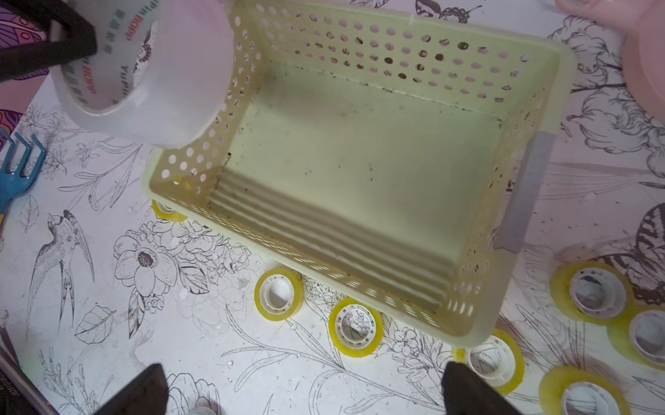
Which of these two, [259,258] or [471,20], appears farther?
[471,20]

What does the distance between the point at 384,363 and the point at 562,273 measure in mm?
162

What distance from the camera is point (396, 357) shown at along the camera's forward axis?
262 mm

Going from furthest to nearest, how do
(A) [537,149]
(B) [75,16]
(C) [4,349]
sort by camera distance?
(C) [4,349], (A) [537,149], (B) [75,16]

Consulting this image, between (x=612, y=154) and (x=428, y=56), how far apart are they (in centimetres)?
18.1

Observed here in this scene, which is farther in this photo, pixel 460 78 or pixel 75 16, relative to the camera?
pixel 460 78

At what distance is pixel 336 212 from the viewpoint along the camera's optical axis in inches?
11.74

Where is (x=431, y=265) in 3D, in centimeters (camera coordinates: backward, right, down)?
(-27.4, 8.9, 5.0)

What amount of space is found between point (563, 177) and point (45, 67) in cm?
38.2

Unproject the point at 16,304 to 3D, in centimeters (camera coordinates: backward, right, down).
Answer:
(-32.9, -40.6, 11.6)

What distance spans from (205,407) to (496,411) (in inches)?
11.63

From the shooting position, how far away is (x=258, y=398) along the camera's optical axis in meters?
0.268

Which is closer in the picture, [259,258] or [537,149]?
[537,149]

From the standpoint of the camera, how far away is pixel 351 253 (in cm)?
28.6

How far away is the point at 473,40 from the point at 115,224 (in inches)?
16.31

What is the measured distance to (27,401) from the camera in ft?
0.963

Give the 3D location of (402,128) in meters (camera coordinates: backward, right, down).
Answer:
(-0.309, 0.070, -0.075)

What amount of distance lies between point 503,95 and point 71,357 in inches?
20.44

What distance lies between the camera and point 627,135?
0.282 m

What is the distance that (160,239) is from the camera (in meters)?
0.323

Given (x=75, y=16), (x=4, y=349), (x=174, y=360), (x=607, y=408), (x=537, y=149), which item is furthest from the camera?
(x=4, y=349)

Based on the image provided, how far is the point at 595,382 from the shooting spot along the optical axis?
9.02 inches

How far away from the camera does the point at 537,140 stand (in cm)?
20.8
